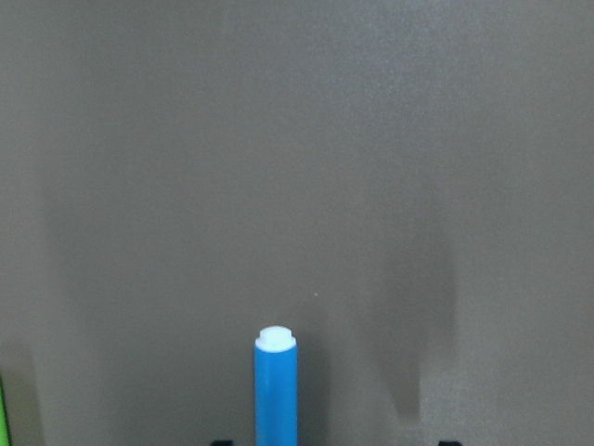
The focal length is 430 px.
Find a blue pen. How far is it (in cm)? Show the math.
Pixel: (275, 348)
Edge pixels: (255, 386), (296, 386)
Span in pixels = 296 - 255 = 41 px
Real span: about 1.4 cm
Distance from the camera = focal length * real span / span in pixels = 430 * 1.4 / 41 = 14.7 cm
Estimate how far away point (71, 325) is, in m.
0.167
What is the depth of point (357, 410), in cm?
16.4
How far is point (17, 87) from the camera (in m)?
0.164
